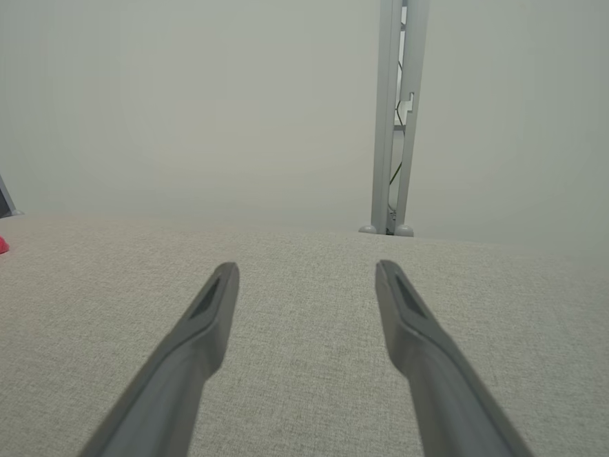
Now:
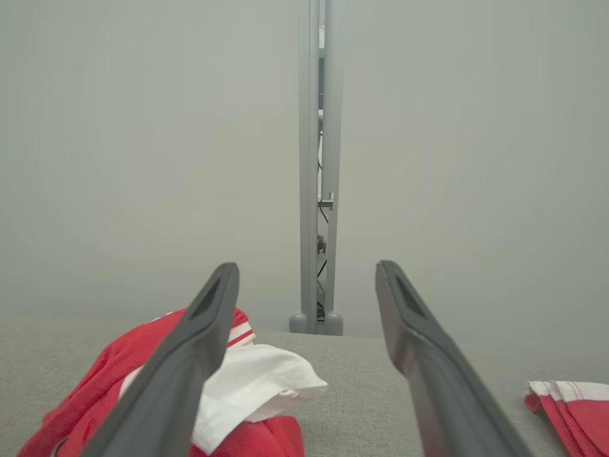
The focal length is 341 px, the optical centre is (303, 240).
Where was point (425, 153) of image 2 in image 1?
[526, 42]
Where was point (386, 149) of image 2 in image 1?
[480, 38]
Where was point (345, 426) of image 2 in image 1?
[442, 305]
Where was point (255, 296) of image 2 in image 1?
[324, 207]
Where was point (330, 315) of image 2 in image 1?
[400, 228]
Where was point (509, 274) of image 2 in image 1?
[607, 187]
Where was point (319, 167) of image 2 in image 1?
[399, 64]
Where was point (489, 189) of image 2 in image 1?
[598, 85]
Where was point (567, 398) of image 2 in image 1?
out of view
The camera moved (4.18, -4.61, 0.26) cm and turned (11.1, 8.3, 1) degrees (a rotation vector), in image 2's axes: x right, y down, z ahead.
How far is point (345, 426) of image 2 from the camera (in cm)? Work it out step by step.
In image 1: (442, 305)
Lens distortion: small
With the camera's turn undone = (442, 305) rotated by (-11.1, -8.3, -1) degrees = (395, 370)
Parallax in y = 370 − 426 = -56 px
Pixels from centre = 370 − 240 = 130 px
Depth = (focal length × move down − pixels from centre × move ahead) ÷ parallax = (341 × (-4.61) − 130 × 0.26) ÷ (-56) = (-1572.01 − 33.8) ÷ (-56) = -1605.81 ÷ (-56) = 28.7 cm
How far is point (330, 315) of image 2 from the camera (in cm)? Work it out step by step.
In image 1: (400, 228)
Lens distortion: small
With the camera's turn undone = (400, 228) rotated by (-11.1, -8.3, -1) degrees = (349, 293)
Parallax in y = 293 − 315 = -22 px
Pixels from centre = 293 − 240 = 53 px
Depth = (focal length × move down − pixels from centre × move ahead) ÷ parallax = (341 × (-4.61) − 53 × 0.26) ÷ (-22) = (-1572.01 − 13.78) ÷ (-22) = -1585.79 ÷ (-22) = 72.1 cm
